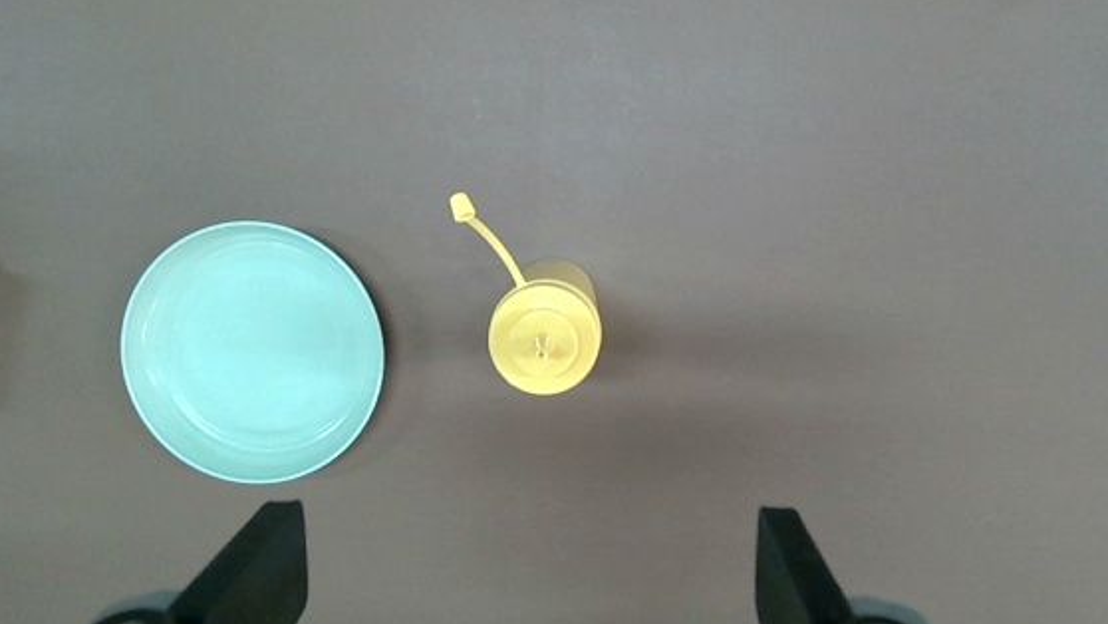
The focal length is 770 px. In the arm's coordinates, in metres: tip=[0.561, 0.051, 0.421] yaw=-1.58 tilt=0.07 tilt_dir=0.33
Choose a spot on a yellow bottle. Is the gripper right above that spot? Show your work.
Yellow bottle: pixel (547, 322)
Going straight down, the gripper lands at: (576, 335)
Error right in the picture ≈ -0.016 m
Error up in the picture ≈ 0.007 m
Picture right, in the arm's axes = (cos(yaw), sin(yaw)) = (cos(-1.58), sin(-1.58)) = (-0.009, -1.000)
Picture up, in the arm's axes = (-sin(yaw), cos(yaw)) = (1.000, -0.009)
Move = error right × picture right + error up × picture up = -0.016 × (-0.009, -1.000) + 0.007 × (1.000, -0.009) = (0.007, 0.016) m
New position = tip + move = (0.561, 0.051) + (0.007, 0.016) = (0.568, 0.067) m
Distance to move = √(0.007² + 0.016²) = 0.017 m
Lined up (within 0.02 m)? 0.017 < 0.02, so yes
